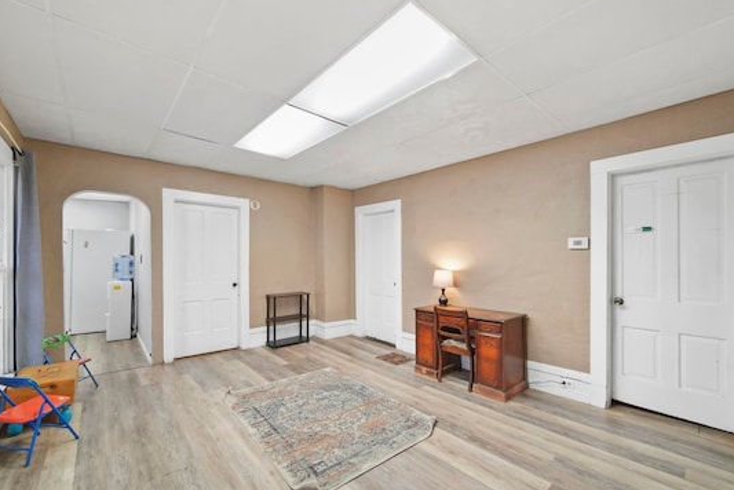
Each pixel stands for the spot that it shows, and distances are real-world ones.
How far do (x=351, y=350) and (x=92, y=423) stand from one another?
289 cm

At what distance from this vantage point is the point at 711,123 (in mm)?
2448

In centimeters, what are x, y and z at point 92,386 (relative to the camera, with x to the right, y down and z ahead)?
(-286, 148, 345)

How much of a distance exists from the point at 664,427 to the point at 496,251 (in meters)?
2.03

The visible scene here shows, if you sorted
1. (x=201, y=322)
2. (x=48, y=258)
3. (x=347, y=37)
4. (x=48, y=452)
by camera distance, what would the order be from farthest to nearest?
1. (x=201, y=322)
2. (x=48, y=258)
3. (x=48, y=452)
4. (x=347, y=37)

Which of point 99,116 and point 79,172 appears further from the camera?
point 79,172

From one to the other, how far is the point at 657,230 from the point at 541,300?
1.11 m

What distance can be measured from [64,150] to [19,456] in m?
2.97

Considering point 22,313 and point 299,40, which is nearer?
point 299,40

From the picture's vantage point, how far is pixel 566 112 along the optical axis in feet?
8.99

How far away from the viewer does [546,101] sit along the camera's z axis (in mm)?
2567

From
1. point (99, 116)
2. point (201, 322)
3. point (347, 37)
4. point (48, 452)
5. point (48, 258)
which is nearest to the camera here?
point (347, 37)

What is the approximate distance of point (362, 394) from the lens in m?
3.18

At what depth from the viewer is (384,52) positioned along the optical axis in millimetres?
2084

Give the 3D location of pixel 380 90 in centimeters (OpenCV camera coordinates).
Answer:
(11, -114, 251)

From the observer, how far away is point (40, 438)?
8.01 ft

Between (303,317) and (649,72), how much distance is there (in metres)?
4.87

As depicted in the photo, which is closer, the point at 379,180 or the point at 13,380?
the point at 13,380

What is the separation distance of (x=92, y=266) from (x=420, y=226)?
5.96 metres

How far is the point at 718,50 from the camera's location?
1.94 meters

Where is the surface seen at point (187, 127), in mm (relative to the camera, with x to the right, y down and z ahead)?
(-1664, -1090, 3164)

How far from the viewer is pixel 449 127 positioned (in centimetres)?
309

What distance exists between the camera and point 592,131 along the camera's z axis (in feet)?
9.98
